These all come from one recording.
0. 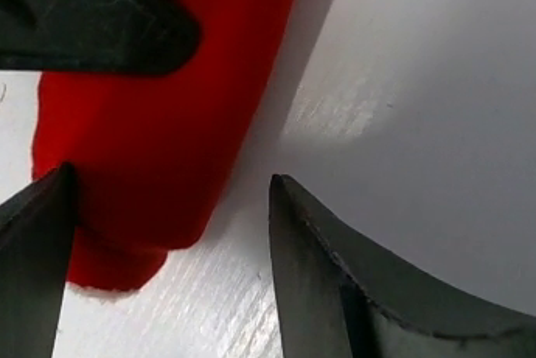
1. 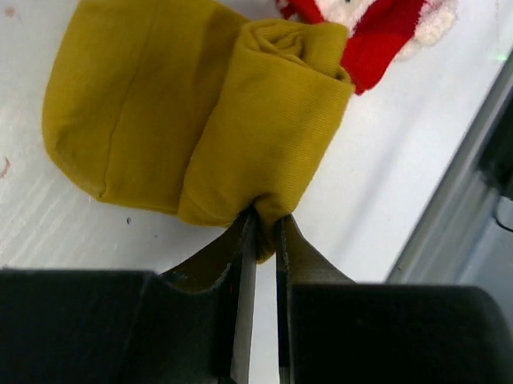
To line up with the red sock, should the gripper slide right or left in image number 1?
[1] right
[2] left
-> [1] right
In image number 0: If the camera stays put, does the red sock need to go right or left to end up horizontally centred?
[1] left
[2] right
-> [2] right
